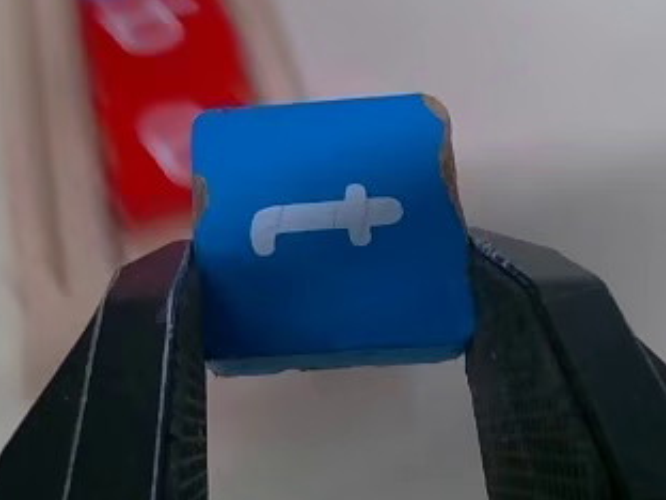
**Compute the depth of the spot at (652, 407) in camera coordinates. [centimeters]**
6.6cm

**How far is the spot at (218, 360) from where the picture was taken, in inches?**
3.6in

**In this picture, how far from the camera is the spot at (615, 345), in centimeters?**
7.1cm

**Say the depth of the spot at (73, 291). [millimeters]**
146mm

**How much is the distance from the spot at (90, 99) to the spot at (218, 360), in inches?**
3.8in

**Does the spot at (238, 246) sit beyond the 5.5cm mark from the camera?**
yep

